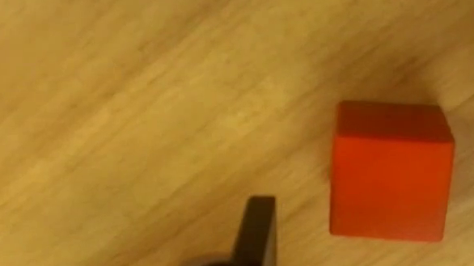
Determine the physical width of the red block at (394, 137). No need to be exact. 0.03 meters
Range to the red block at (394, 137)? No need to be exact. 0.16 meters
